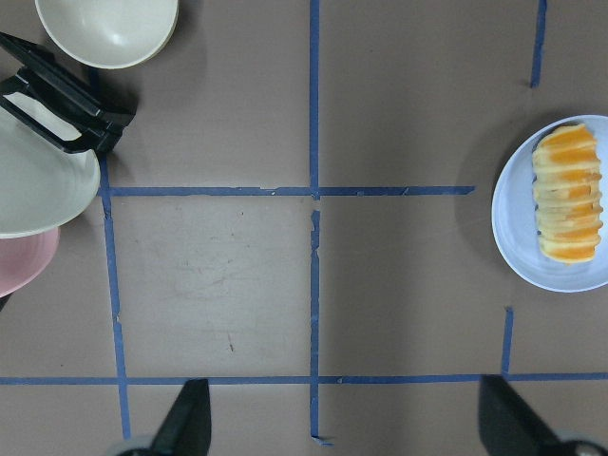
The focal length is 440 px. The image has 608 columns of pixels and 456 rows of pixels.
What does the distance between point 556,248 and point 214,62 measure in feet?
1.407

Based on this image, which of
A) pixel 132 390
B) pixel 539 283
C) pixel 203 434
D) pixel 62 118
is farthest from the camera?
pixel 132 390

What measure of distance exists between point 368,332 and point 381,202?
16.2cm

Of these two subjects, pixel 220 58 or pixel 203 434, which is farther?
pixel 220 58

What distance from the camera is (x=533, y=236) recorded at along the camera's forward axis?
519mm

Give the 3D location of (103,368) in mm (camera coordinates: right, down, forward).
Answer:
(-255, 173, 551)

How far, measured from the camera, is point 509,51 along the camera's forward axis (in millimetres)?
480

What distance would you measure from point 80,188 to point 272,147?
0.205 meters

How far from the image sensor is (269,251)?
523mm

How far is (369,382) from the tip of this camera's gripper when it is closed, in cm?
42.8

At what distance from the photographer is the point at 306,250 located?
0.524 metres

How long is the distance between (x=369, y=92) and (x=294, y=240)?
188mm

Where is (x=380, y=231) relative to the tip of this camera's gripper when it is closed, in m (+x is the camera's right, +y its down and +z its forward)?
(0.075, -0.056, 0.360)

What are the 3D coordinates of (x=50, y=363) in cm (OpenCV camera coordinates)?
(-31.9, 16.7, 54.9)

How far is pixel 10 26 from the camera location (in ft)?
1.534

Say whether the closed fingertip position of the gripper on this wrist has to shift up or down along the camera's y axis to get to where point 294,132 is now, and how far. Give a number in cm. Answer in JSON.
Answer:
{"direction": "up", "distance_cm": 16.7}

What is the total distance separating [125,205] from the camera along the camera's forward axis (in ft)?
1.673

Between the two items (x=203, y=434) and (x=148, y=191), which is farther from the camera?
(x=148, y=191)

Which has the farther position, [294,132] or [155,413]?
[155,413]

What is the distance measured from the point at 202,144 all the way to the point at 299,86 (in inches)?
4.96

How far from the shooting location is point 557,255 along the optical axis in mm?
492

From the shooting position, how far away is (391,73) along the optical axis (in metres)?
0.484

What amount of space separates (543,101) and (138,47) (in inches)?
17.50

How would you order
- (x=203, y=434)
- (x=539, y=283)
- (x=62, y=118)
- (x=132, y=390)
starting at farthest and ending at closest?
(x=132, y=390)
(x=539, y=283)
(x=62, y=118)
(x=203, y=434)

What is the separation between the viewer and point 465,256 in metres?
0.528

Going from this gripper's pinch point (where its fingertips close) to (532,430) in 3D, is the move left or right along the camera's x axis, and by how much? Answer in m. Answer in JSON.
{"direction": "right", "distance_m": 0.045}

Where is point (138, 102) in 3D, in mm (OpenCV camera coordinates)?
(-186, -141, 486)
